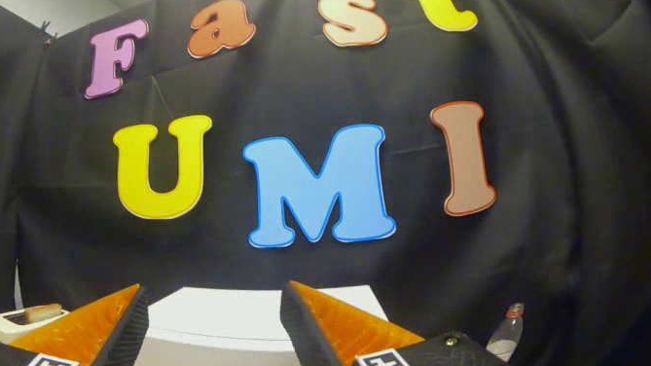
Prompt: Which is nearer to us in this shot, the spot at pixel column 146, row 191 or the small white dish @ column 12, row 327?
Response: In the comparison between the spot at pixel column 146, row 191 and the small white dish @ column 12, row 327, the closer to the camera is the small white dish @ column 12, row 327.

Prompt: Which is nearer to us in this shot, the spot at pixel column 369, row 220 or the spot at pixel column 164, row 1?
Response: In the comparison between the spot at pixel column 369, row 220 and the spot at pixel column 164, row 1, the closer to the camera is the spot at pixel column 369, row 220.

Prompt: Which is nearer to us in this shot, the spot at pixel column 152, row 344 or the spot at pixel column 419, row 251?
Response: In the comparison between the spot at pixel column 152, row 344 and the spot at pixel column 419, row 251, the closer to the camera is the spot at pixel column 152, row 344.

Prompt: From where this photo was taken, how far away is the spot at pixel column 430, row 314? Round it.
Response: By my estimate, the spot at pixel column 430, row 314 is 68 centimeters from the camera.

